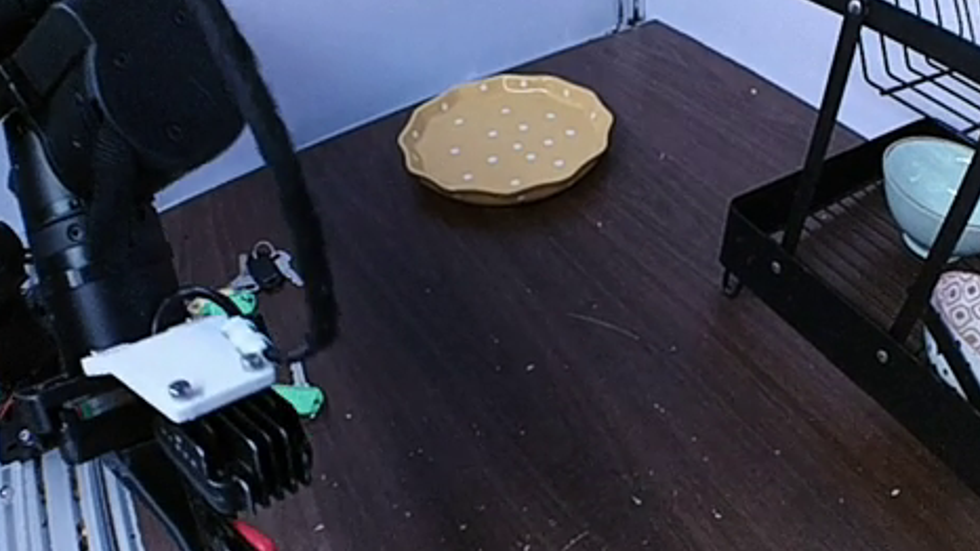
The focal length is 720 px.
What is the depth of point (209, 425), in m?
0.180
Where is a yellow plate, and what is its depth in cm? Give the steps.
Position in the image: (503, 141)
Endpoints: (403, 154), (609, 124)
Apparent span = √((609 − 403)² + (154 − 124)²) = 208 px
Real span ≈ 19.1 cm
Distance = focal length × real span ÷ apparent span = 720 × 19.1 ÷ 208 = 66.1 cm
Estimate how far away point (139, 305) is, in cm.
22.8
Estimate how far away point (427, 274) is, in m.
0.547
